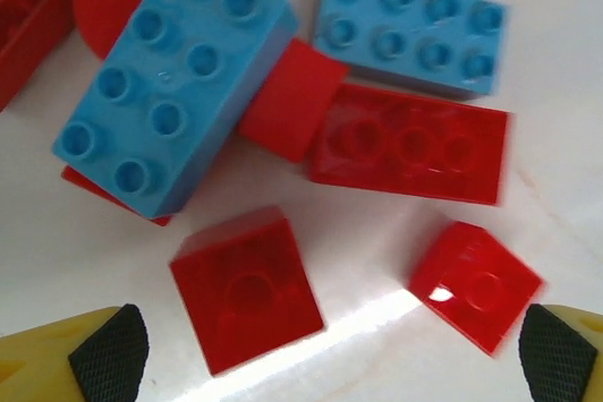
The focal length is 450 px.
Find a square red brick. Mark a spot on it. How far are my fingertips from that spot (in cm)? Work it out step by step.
Where the fingertips would meet: at (332, 328), depth ≈ 9.4 cm
Square red brick: at (246, 288), depth ≈ 11.5 cm
Ahead = object depth − fingertip depth = 11.5 − 9.4 = 2.1 cm
Right of the fingertips ≈ -2.2 cm
Down from the fingertips ≈ -0.2 cm
Straight-line distance = √(ahead² + right² + down²) = √(2.1² + (-2.2)² + (-0.2)²) = 3.0 cm
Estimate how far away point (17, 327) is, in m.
0.14
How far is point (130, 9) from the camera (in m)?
0.12
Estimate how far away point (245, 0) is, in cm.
10.7
